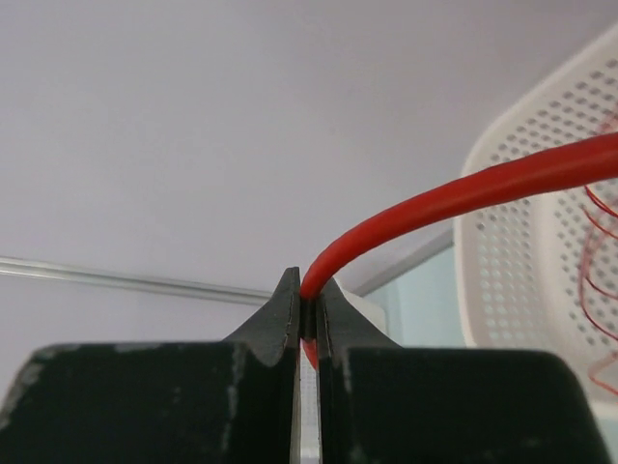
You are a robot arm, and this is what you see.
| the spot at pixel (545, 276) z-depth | 35.7 cm |
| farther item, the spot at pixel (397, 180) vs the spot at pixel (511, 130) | The spot at pixel (397, 180) |
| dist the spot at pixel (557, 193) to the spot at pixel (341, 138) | 21.5 cm |
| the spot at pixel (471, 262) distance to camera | 36.0 cm |
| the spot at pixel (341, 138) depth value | 37.4 cm |
